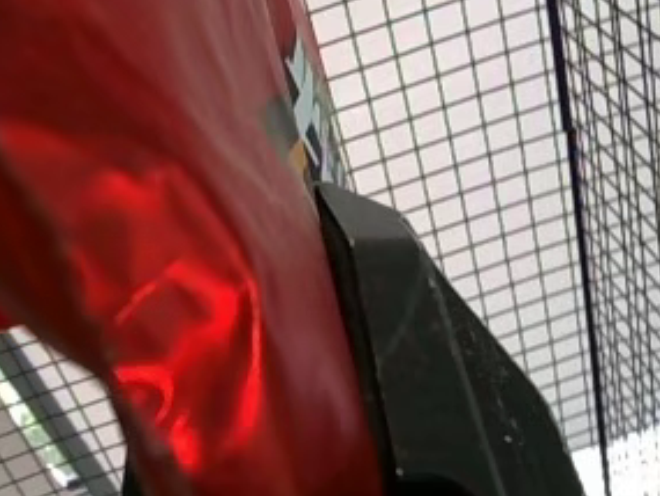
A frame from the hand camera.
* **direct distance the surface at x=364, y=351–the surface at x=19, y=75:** 1.3 inches
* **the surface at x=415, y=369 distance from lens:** 2.7 inches
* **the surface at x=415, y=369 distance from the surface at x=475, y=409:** 0.2 inches
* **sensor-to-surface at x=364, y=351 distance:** 2.8 inches
